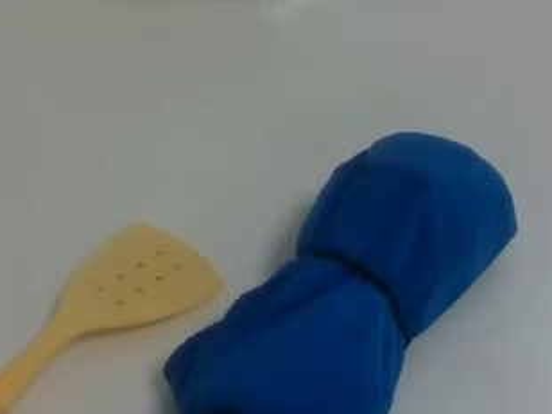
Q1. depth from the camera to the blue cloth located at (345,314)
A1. It's about 0.37 metres away.

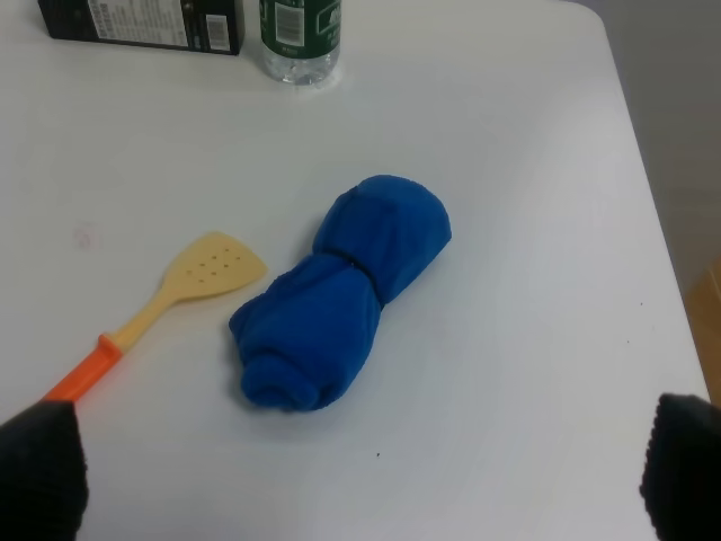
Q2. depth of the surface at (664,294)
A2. It's about 0.45 metres away.

